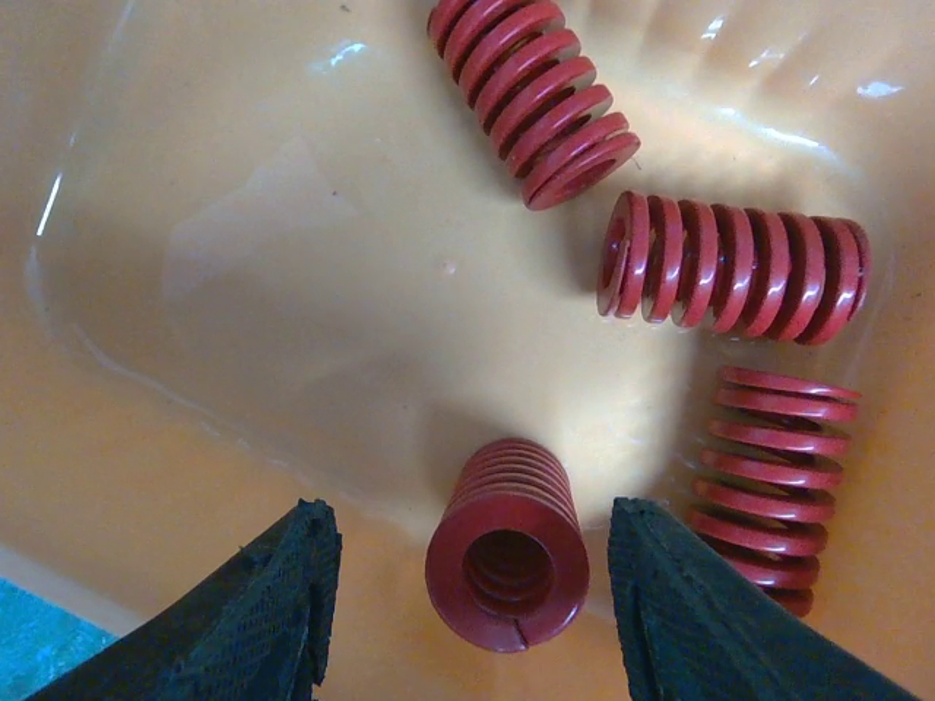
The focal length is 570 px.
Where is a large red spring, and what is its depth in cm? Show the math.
Position in the image: (520, 73)
Endpoints: (478, 115), (580, 56)
Apparent size = √((580 − 478)² + (115 − 56)²) = 118 px
True size ≈ 2.6 cm
Distance = focal length × true size ÷ apparent size = 570 × 2.6 ÷ 118 = 12.6 cm
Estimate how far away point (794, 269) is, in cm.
12.0
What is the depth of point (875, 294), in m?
0.137
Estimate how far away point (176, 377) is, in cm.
15.7
